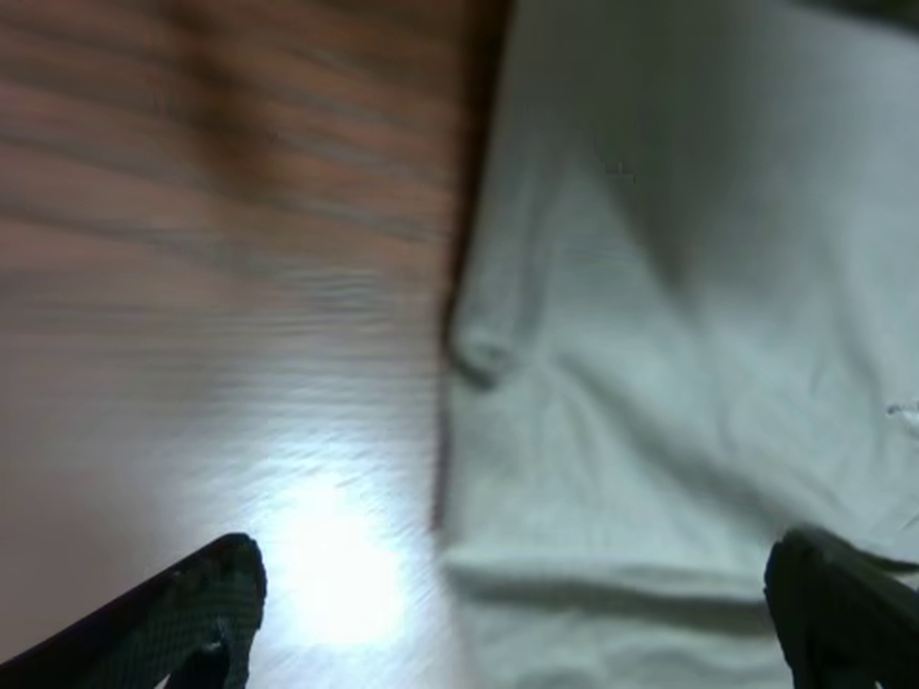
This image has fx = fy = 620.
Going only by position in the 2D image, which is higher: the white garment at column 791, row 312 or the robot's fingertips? the white garment at column 791, row 312
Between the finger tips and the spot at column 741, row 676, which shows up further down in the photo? the spot at column 741, row 676
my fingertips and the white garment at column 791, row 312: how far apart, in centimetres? 14.8
